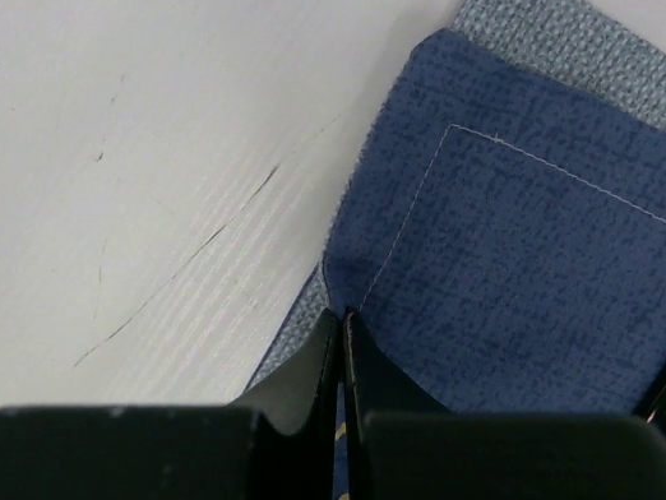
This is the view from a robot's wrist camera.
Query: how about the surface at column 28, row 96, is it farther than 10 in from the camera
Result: No
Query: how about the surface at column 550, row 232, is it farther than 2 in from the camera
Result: Yes
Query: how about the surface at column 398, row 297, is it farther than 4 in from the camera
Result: Yes
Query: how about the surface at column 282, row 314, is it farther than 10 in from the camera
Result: No
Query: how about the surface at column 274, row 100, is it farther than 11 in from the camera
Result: No
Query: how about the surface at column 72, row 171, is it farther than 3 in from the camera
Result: Yes
